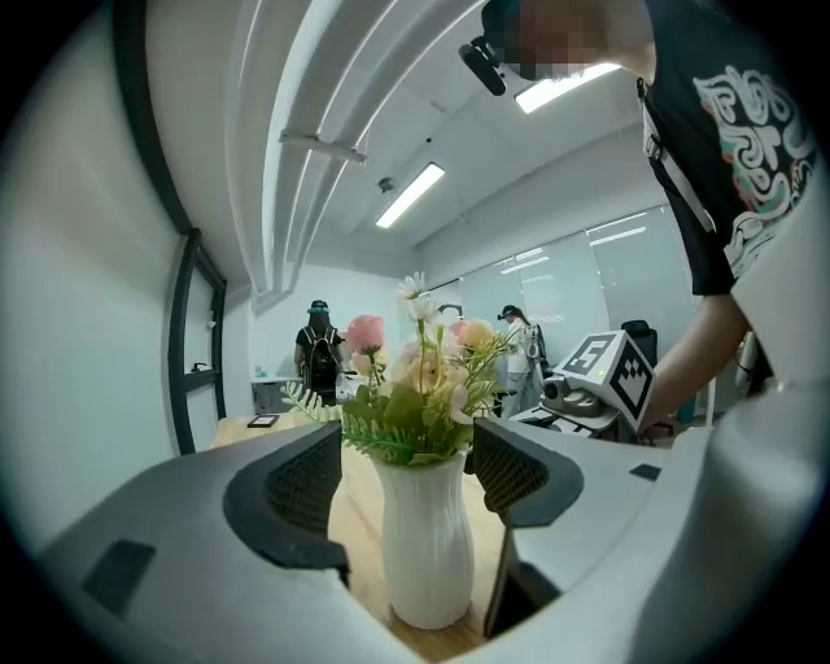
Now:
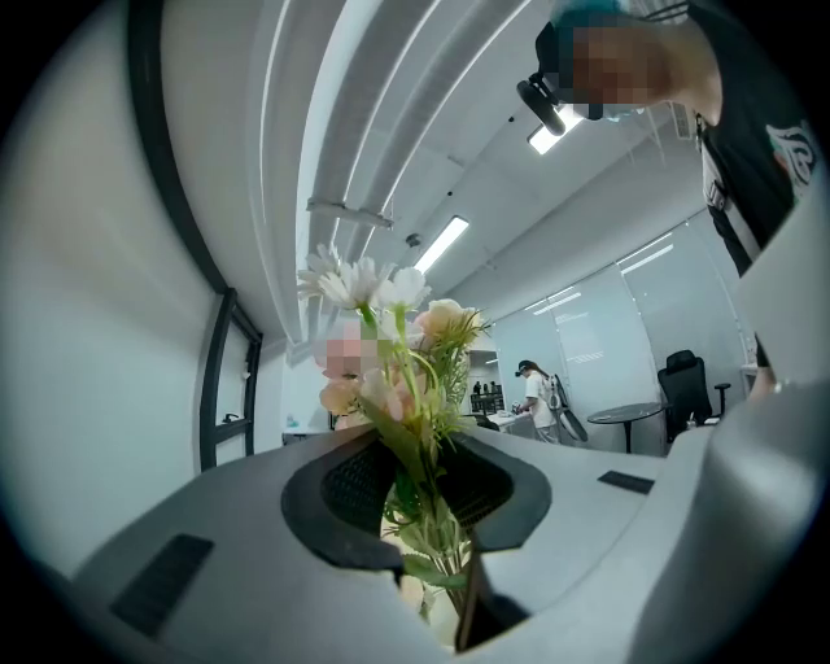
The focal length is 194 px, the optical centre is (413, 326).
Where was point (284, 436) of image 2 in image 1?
[253, 386]
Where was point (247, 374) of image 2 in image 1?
[212, 322]
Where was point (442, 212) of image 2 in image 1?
[419, 158]
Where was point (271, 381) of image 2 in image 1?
[237, 331]
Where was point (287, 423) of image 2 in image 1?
[255, 373]
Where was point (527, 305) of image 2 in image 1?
[494, 261]
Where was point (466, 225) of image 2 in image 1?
[441, 173]
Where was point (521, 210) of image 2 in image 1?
[500, 167]
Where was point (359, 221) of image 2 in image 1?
[332, 154]
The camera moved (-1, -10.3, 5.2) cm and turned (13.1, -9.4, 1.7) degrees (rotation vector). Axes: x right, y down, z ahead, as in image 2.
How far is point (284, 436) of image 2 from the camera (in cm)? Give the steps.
In image 1: (253, 386)
Lens distortion: too large to triangulate
Estimated depth ~ 190.1 cm
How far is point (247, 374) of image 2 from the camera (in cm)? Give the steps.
In image 1: (212, 322)
Lens distortion: too large to triangulate
Estimated depth ~ 146.3 cm
